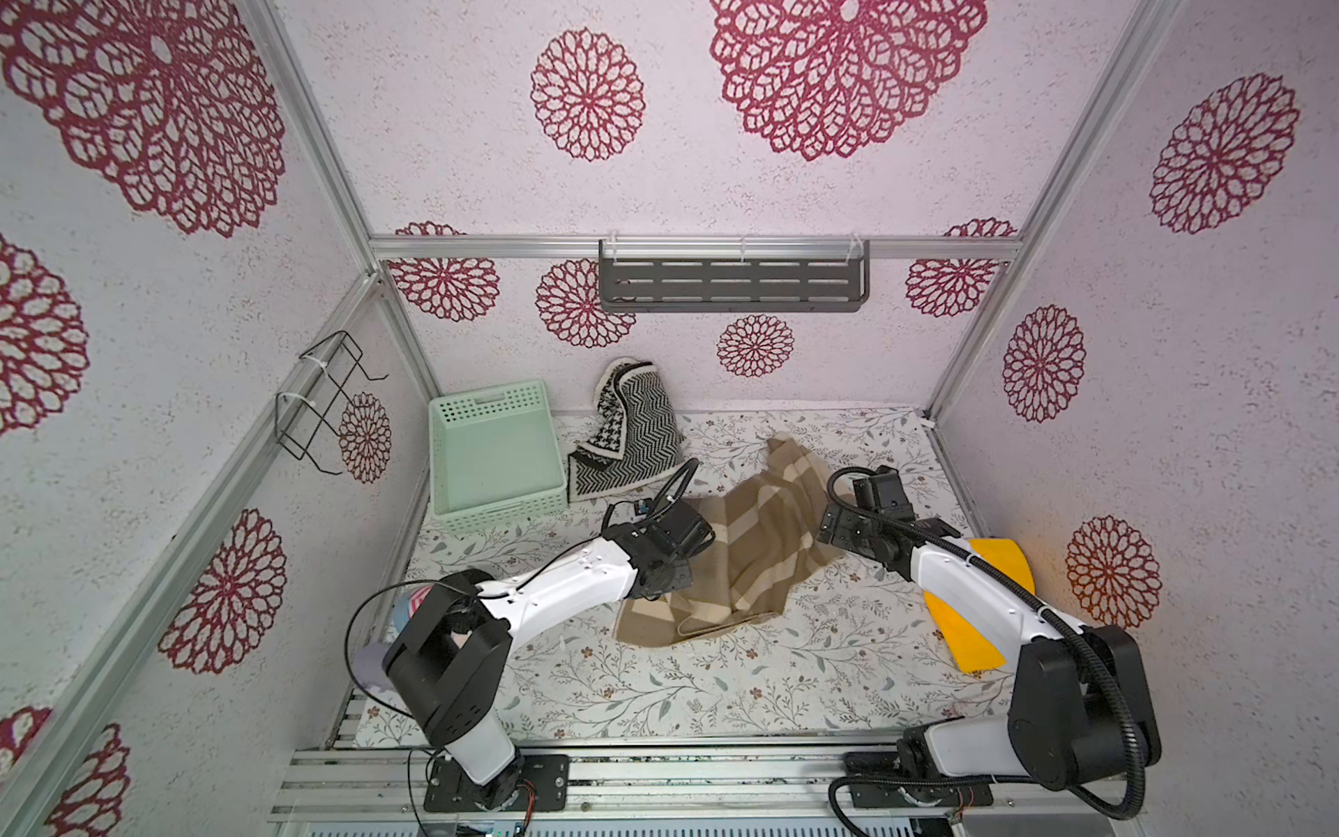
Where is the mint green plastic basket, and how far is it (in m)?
(504, 431), 1.231 m
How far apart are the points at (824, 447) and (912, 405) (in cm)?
27.7
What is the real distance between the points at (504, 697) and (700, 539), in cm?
43.1
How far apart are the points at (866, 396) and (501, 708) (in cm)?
103.2
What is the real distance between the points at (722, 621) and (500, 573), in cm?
42.3
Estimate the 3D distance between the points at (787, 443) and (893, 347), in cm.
31.9
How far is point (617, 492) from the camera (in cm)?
108.5
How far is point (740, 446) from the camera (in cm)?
118.0
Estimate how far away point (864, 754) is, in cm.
77.7
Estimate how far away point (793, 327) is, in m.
1.11
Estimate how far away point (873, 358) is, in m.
1.17
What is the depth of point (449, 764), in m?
0.77
